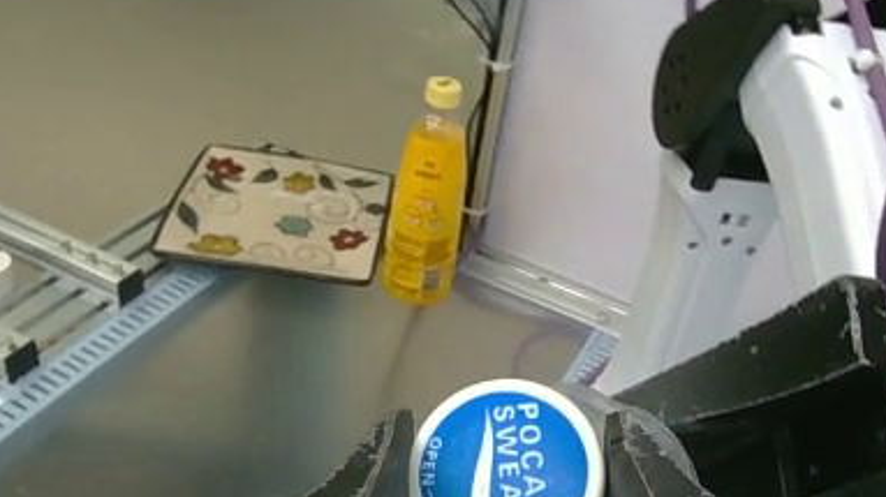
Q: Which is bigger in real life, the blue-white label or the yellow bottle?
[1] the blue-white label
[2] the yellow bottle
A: 2
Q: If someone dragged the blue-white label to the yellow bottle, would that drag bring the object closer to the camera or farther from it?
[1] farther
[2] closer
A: 1
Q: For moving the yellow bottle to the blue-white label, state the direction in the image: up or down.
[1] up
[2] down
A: 2
